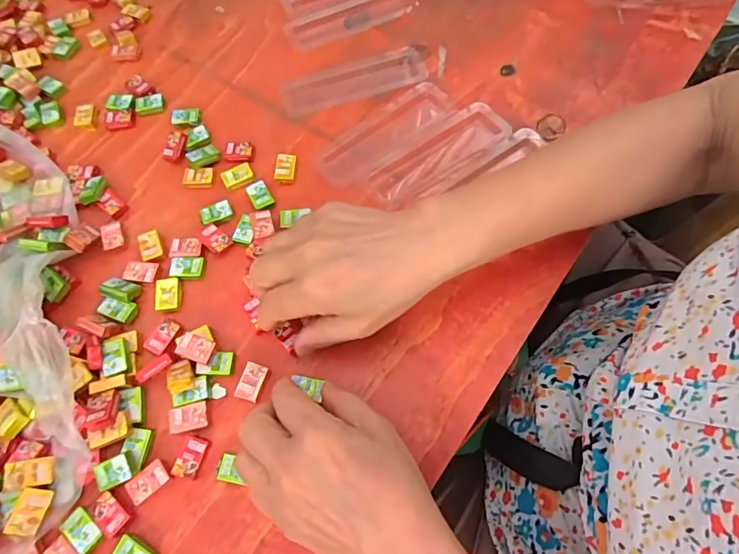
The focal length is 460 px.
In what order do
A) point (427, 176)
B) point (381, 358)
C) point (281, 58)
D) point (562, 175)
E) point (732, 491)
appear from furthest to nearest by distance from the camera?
point (281, 58) → point (427, 176) → point (381, 358) → point (562, 175) → point (732, 491)

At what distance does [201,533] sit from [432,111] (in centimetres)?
37.9

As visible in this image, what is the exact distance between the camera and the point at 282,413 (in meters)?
0.269

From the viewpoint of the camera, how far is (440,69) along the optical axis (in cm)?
44.1

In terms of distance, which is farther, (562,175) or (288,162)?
(288,162)

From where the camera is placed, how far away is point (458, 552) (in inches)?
9.07

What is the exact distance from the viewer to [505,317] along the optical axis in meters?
0.337

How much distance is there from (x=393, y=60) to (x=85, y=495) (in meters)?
0.436

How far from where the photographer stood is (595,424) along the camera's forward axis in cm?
28.7

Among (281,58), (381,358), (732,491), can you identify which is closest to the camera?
(732,491)

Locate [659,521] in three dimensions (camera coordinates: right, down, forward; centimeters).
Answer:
(13.1, 11.1, 20.7)

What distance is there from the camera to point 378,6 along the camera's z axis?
1.563ft

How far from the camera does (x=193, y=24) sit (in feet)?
1.592

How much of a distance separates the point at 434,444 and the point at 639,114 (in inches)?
9.82

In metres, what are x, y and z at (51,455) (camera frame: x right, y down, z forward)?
(-0.207, 0.116, 0.297)

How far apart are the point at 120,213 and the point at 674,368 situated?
41.1 cm

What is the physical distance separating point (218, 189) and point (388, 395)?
225 millimetres

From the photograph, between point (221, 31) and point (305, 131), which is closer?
point (305, 131)

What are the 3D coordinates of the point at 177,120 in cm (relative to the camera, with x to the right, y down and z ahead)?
(-17.7, -14.5, 42.1)

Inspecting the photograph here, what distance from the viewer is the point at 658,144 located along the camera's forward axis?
28.2cm

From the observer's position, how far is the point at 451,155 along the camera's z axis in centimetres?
40.0

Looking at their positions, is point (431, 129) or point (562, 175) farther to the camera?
point (431, 129)

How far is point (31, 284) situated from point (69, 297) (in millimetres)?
55
